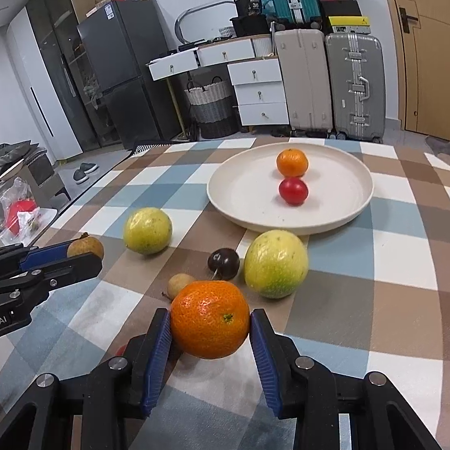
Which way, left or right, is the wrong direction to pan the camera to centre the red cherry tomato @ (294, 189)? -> Left.
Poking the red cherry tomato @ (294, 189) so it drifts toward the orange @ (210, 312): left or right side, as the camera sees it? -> Right.
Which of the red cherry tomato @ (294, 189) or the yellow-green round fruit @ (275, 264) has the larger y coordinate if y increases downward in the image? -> The yellow-green round fruit.
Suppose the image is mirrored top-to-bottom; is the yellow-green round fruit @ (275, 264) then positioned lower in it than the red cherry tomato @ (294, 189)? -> No.
